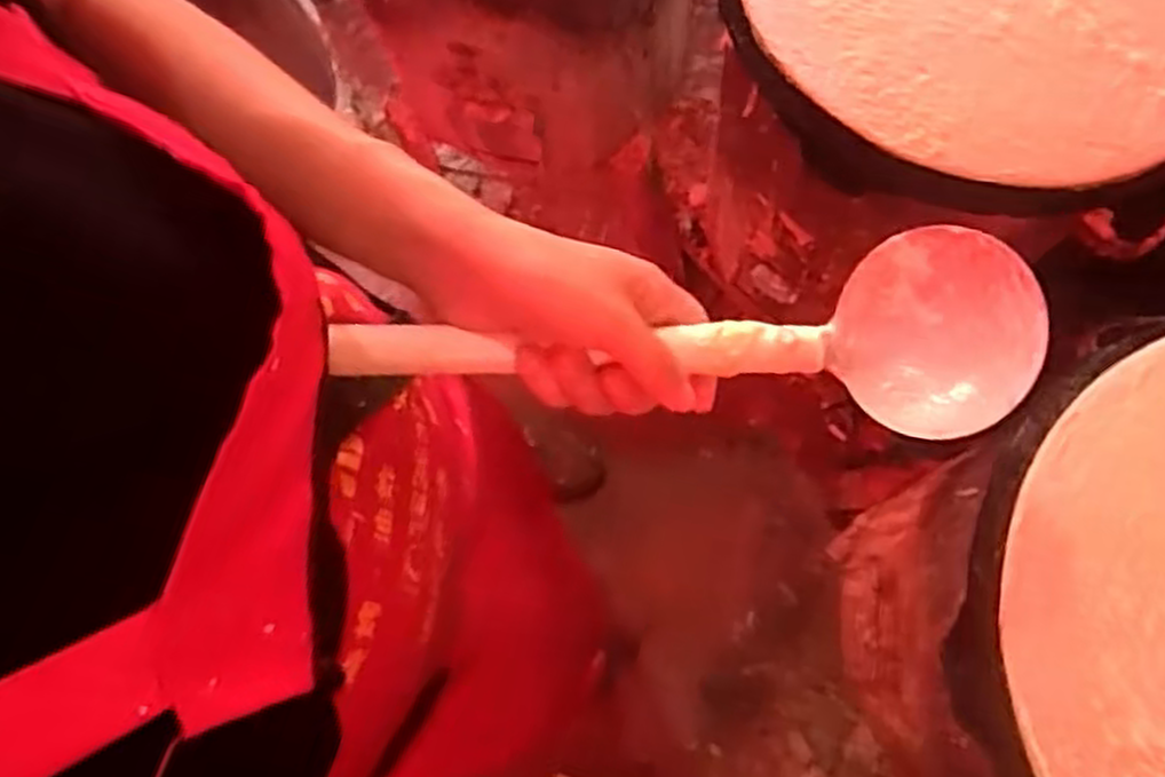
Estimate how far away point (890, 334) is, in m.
0.364
